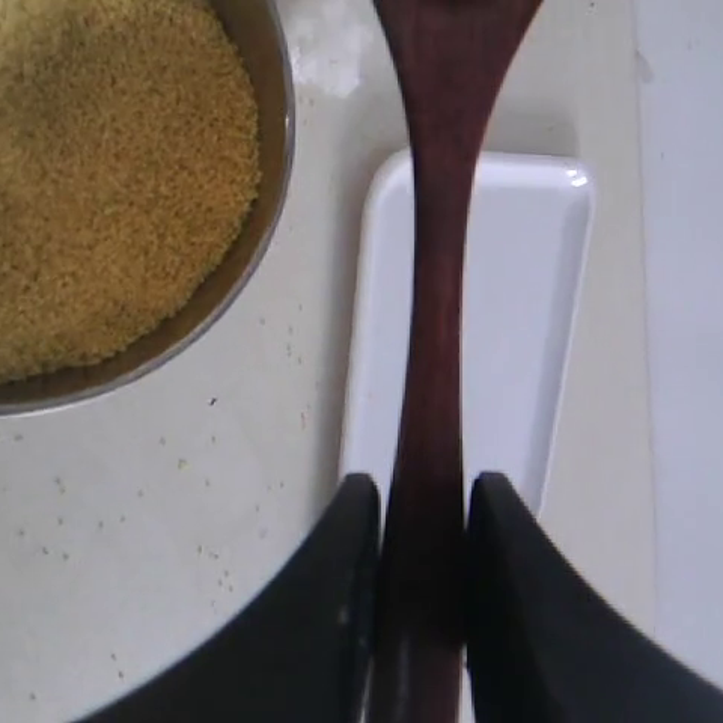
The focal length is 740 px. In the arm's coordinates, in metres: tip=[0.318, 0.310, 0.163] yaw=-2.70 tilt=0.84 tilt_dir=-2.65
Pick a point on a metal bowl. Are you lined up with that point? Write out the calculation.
Metal bowl: pixel (252, 21)
Spot straight below the gripper: (77, 350)
Gap right in the image ~ 0.054 m
Gap up in the image ~ 0.083 m
Image right, in the arm's axes = (cos(yaw), sin(yaw)) = (cos(-2.70), sin(-2.70)) = (-0.904, -0.427)
Image up, in the arm's axes = (-sin(yaw), cos(yaw)) = (0.427, -0.904)
Move = gap right * image right + gap up * image up = 0.054 * (-0.904, -0.427) + 0.083 * (0.427, -0.904) = (-0.013, -0.098) m
New position = tip + move = (0.318, 0.310) + (-0.013, -0.098) = (0.305, 0.212) m
Length of the move = sqrt((-0.013)**2 + (-0.098)**2) = 0.099 m
Lined up (within 0.02 m)? 0.099 >= 0.02, so no
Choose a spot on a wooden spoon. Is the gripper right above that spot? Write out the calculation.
Wooden spoon: pixel (452, 45)
Spot straight below the gripper: (77, 350)
Gap right in the image ~ 0.008 m
Gap up in the image ~ 0.074 m
Image right, in the arm's axes = (cos(yaw), sin(yaw)) = (cos(-2.70), sin(-2.70)) = (-0.904, -0.427)
Image up, in the arm's axes = (-sin(yaw), cos(yaw)) = (0.427, -0.904)
Move = gap right * image right + gap up * image up = 0.008 * (-0.904, -0.427) + 0.074 * (0.427, -0.904) = (0.024, -0.070) m
New position = tip + move = (0.318, 0.310) + (0.024, -0.070) = (0.342, 0.240) m
Length of the move = sqrt(0.024**2 + (-0.070)**2) = 0.074 m
Lined up (within 0.02 m)? 0.074 >= 0.02, so no
